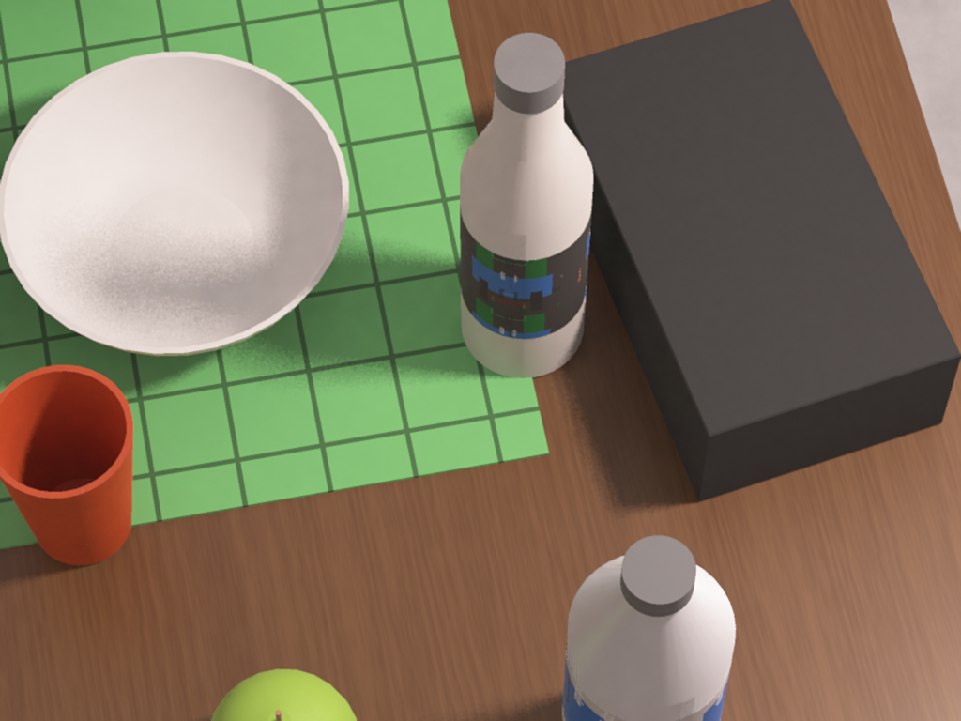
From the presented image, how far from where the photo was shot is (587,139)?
1486 millimetres

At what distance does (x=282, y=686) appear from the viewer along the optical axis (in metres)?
1.37

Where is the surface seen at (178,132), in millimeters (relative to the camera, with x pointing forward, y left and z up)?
(1549, 150, 113)

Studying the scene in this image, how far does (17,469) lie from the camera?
56.15 inches

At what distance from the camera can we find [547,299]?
1.44m

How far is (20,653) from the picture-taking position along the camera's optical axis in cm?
143.8

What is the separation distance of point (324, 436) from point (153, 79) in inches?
7.92

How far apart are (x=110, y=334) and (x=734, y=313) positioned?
0.30 m

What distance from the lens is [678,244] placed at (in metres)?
1.46

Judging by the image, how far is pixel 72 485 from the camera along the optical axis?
57.93 inches

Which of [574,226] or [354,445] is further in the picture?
[354,445]

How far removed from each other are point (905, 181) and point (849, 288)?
13.0cm

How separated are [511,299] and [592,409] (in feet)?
0.30

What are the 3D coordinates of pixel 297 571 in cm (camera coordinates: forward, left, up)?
(145.7, 8.6, -9.9)

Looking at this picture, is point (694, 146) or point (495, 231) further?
point (694, 146)

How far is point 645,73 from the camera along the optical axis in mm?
1503

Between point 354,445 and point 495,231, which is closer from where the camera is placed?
point 495,231
